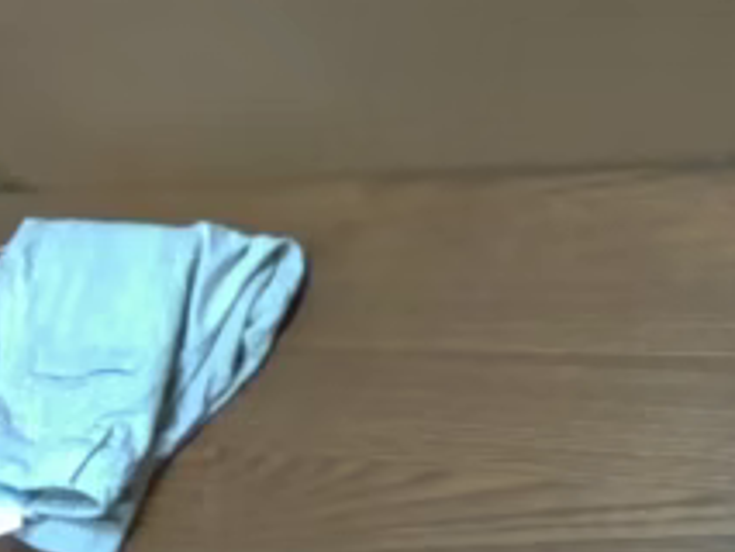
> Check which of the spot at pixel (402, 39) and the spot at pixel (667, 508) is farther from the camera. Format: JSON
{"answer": "spot at pixel (402, 39)"}
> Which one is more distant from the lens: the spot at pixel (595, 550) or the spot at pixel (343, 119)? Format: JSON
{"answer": "spot at pixel (343, 119)"}
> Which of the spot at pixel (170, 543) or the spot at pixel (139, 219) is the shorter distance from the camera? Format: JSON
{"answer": "spot at pixel (170, 543)"}
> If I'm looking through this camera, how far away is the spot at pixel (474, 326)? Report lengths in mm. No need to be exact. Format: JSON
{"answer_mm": 792}
